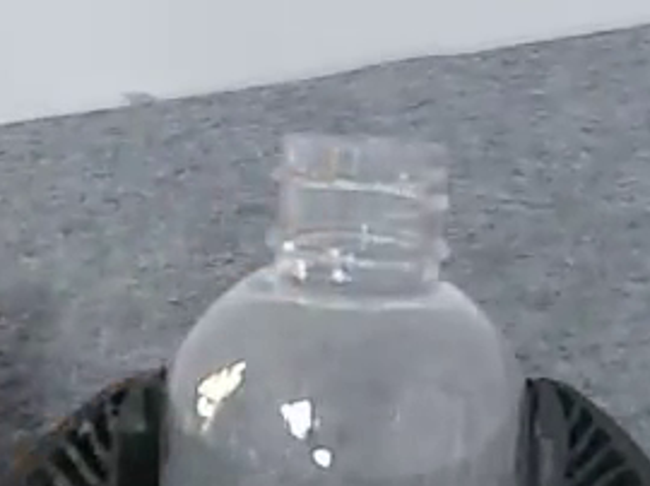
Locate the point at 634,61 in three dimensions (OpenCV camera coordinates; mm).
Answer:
(116, -68, 403)

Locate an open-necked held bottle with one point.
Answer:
(362, 236)

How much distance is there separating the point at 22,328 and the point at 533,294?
0.525 feet

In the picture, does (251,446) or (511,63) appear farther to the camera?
(511,63)

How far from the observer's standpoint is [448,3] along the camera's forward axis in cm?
46.6

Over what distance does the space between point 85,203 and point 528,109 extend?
0.537 feet

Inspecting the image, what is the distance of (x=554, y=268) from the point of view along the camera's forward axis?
12.86 inches

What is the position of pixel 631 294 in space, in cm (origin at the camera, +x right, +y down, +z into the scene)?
(8.8, 1.5, 31.2)

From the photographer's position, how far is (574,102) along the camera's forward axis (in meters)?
0.390

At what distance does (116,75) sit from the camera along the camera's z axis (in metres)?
0.479

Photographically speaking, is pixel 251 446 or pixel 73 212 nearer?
pixel 251 446

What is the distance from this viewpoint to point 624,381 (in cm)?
28.9

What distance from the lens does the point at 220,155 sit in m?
0.402

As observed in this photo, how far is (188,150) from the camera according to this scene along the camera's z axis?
408mm

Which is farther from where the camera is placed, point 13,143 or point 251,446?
point 13,143

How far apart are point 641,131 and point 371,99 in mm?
103

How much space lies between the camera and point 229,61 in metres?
0.480

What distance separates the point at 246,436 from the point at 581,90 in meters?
0.309
